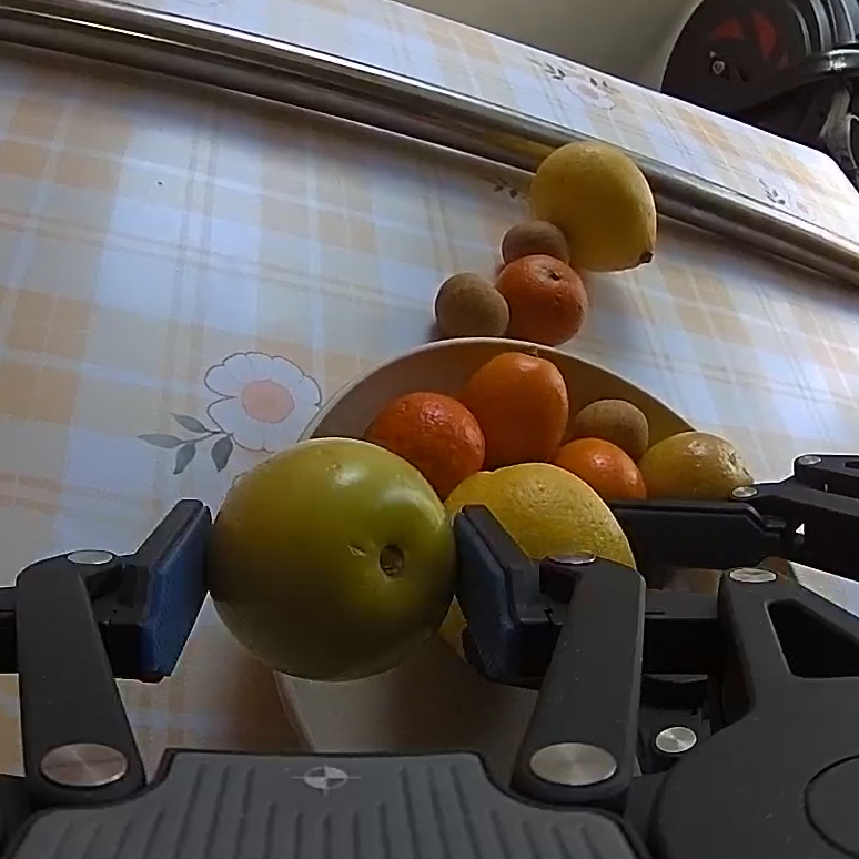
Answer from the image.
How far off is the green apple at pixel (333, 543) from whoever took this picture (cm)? 12.8cm
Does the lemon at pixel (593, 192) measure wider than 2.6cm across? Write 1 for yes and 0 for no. 1
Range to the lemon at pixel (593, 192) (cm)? 34.6cm
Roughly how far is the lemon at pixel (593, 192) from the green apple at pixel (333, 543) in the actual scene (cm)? 26.3cm
